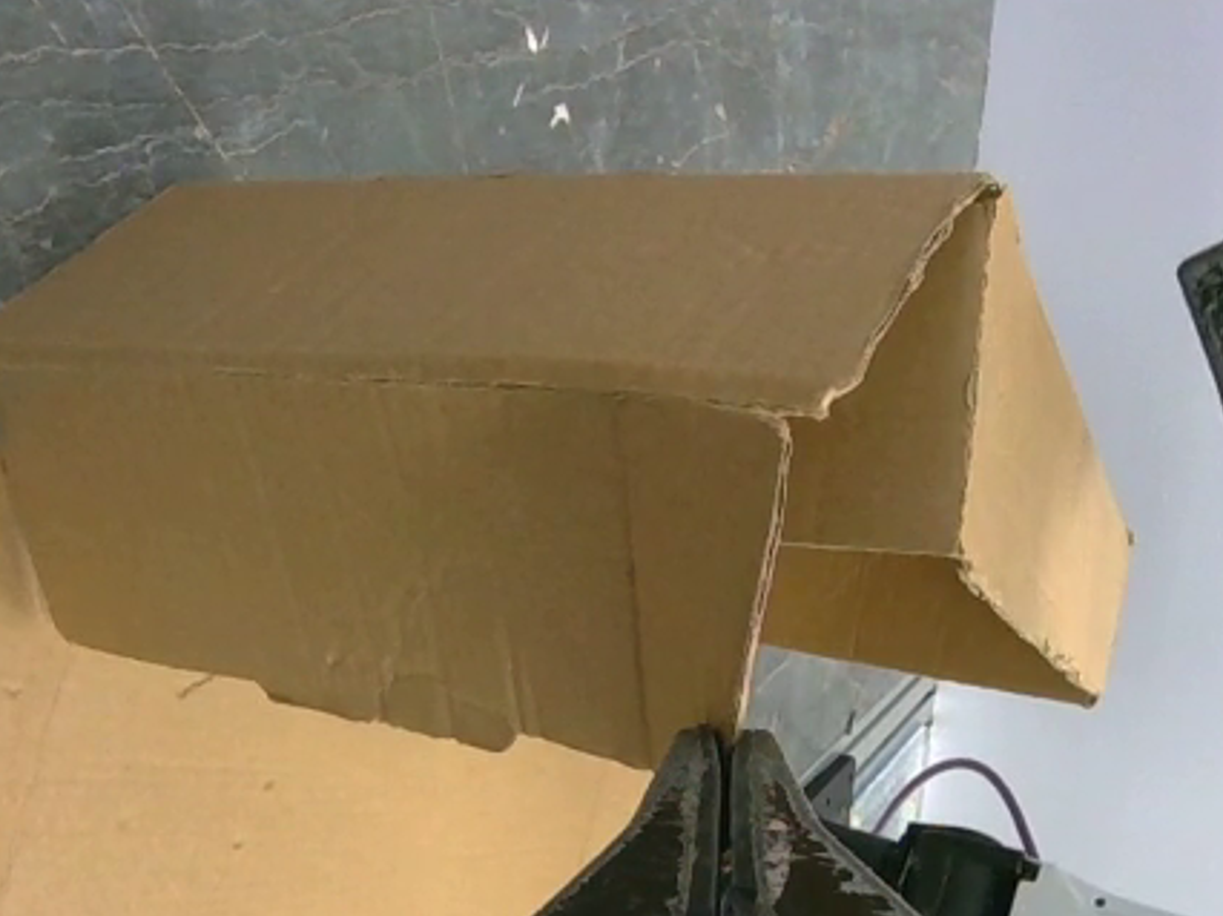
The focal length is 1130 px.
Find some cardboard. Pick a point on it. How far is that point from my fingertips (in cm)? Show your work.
Where the fingertips would meet: pixel (714, 743), depth: about 14.9 cm
Cardboard: pixel (480, 463), depth: about 16.1 cm
Forward = object depth - fingertip depth = 16.1 - 14.9 = 1.2 cm
Right of the fingertips: about -3.4 cm
Down from the fingertips: about -3.9 cm
Distance = sqrt(forward^2 + right^2 + down^2) = sqrt(1.2^2 + (-3.4)^2 + (-3.9)^2) = 5.3 cm
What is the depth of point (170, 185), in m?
0.243
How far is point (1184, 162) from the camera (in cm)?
75.5
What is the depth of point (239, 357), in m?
0.176
